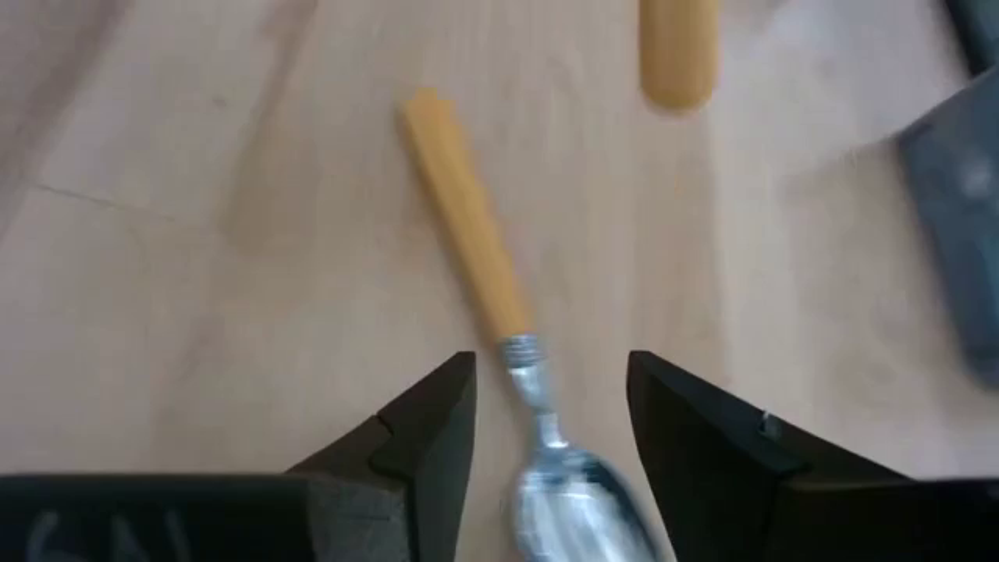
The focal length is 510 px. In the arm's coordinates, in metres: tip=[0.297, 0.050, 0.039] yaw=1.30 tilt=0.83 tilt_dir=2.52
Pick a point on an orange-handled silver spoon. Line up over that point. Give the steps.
Orange-handled silver spoon: at (467, 219)
Going straight down, the gripper lands at: (475, 407)
Offset right in the picture ≈ -0.007 m
Offset up in the picture ≈ 0.060 m
Picture right, in the arm's axes = (cos(yaw), sin(yaw)) = (cos(1.30), sin(1.30)) = (0.267, 0.964)
Picture up, in the arm's axes = (-sin(yaw), cos(yaw)) = (-0.964, 0.267)
Move = offset right * picture right + offset up * picture up = -0.007 * (0.267, 0.964) + 0.060 * (-0.964, 0.267) = (-0.060, 0.009) m
Goal = tip + move = (0.297, 0.050) + (-0.060, 0.009) = (0.237, 0.059) m
Length of the move = sqrt((-0.060)^2 + 0.009^2) = 0.061 m
Already lined up (within 0.02 m)? 0.061 >= 0.02, so no
